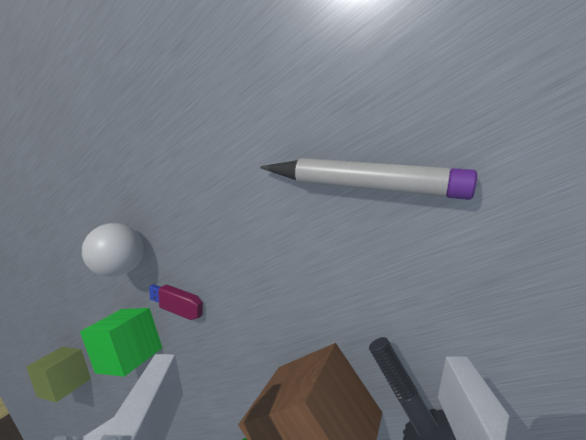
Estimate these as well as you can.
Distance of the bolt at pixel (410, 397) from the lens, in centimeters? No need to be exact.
17 cm

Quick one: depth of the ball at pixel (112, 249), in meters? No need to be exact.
0.22 m

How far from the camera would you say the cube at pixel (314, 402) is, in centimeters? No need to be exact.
16 cm

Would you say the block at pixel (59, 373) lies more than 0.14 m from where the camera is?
yes

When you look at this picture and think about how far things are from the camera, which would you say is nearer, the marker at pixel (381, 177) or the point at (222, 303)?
the marker at pixel (381, 177)

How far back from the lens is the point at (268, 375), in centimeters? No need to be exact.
23 cm

